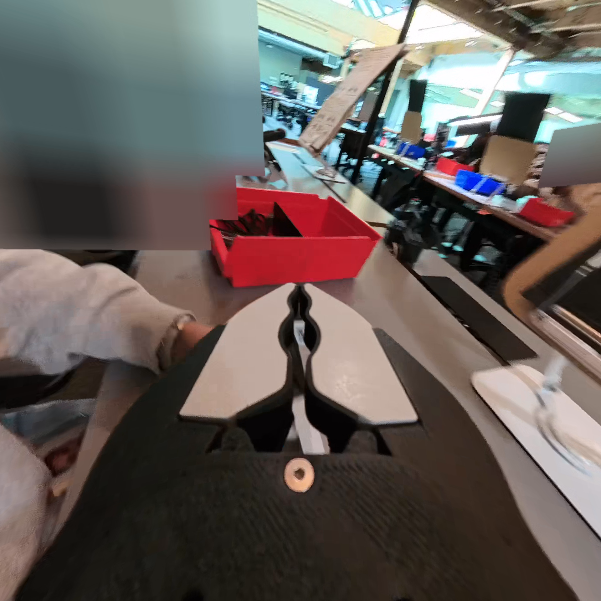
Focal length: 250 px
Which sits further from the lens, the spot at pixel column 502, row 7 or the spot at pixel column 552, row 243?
I'd go with the spot at pixel column 502, row 7.
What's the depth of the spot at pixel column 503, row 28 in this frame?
The camera is 4.96 m from the spot at pixel column 503, row 28.
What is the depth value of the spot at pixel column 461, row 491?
Close to 0.05 m.
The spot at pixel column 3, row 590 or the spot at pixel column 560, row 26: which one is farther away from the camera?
The farther one is the spot at pixel column 560, row 26.
